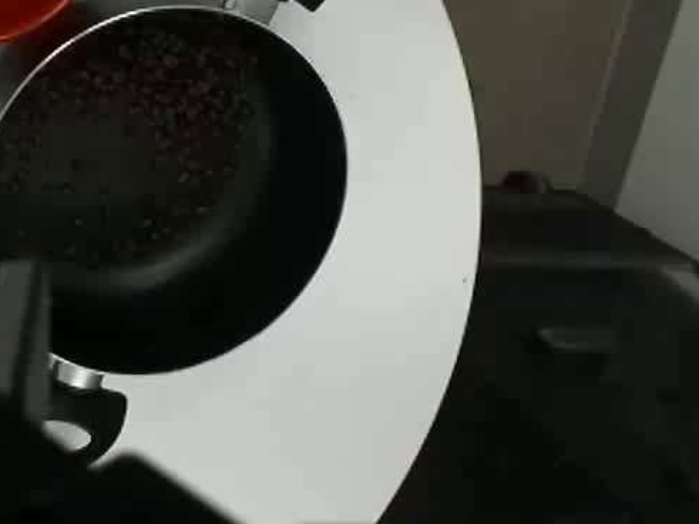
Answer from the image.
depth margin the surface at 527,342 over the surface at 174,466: 48.8cm
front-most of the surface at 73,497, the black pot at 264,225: the surface at 73,497
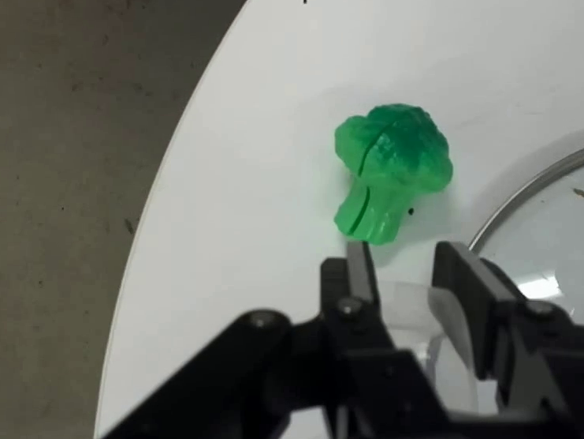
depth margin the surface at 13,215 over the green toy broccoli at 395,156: 84.6cm
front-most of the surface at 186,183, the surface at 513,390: the surface at 513,390
